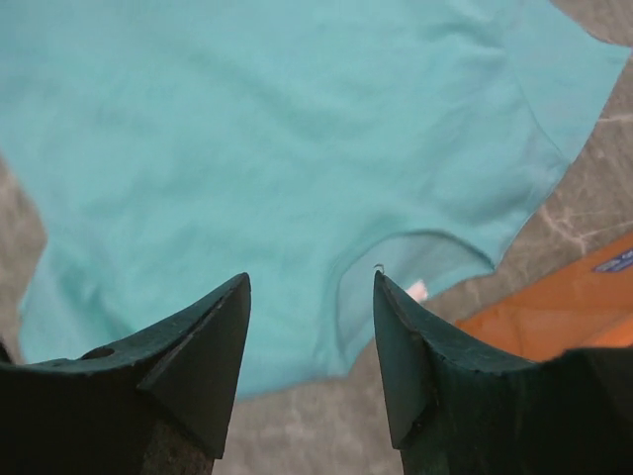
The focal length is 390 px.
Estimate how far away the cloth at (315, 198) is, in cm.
34.7
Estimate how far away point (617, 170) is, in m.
0.409
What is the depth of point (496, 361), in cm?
6.8
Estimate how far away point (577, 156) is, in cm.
39.8
